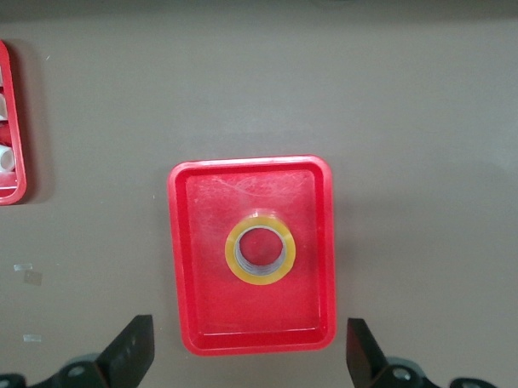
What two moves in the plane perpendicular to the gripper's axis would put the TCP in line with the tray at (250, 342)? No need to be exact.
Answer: left by 1 inch / down by 9 inches
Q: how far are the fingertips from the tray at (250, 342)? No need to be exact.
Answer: 18 inches
